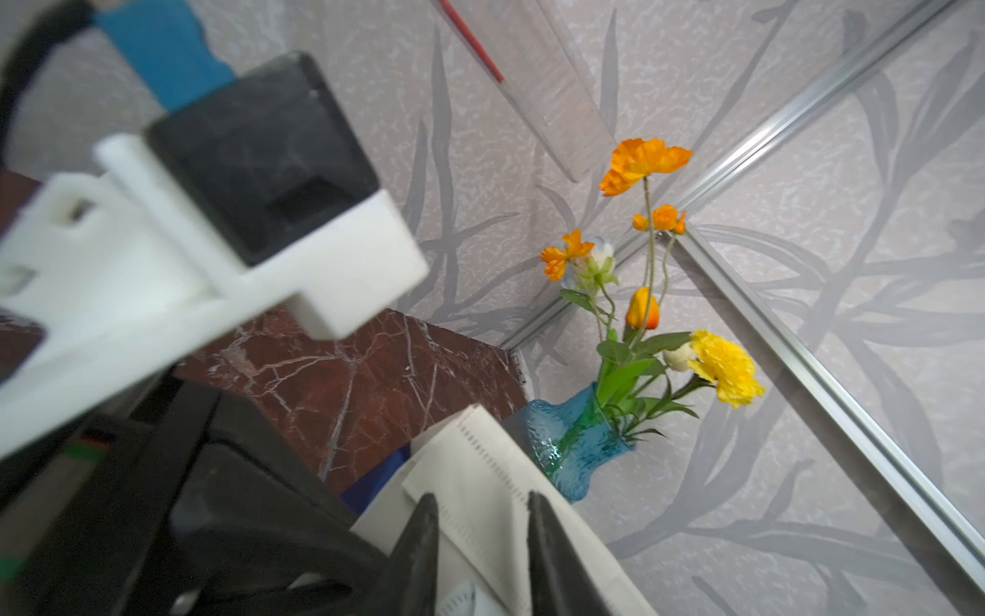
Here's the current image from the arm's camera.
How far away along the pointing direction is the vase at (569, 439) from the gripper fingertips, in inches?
Around 9.7 inches forward.
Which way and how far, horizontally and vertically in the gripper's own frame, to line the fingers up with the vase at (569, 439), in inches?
Move 4.1 inches right and 8.9 inches down.
